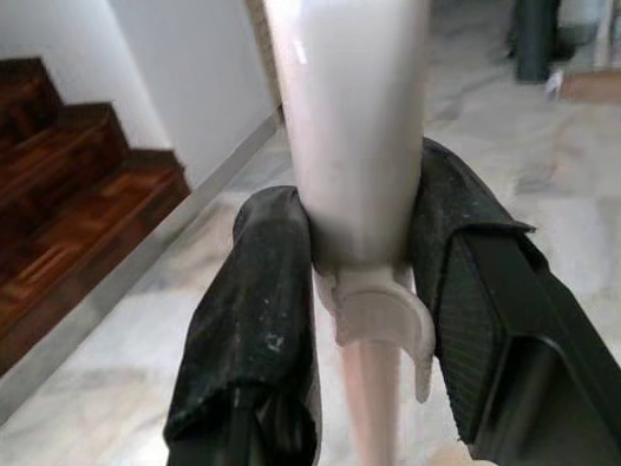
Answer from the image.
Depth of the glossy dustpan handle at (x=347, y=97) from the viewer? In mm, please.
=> 65 mm
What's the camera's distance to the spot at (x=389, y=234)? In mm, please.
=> 81 mm
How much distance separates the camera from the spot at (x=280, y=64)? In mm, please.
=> 74 mm
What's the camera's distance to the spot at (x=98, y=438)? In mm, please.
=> 1014 mm
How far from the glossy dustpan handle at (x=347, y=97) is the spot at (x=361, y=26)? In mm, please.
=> 9 mm
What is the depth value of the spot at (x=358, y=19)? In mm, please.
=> 60 mm
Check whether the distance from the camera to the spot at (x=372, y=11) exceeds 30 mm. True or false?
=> true
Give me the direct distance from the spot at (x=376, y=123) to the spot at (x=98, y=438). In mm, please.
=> 1138 mm
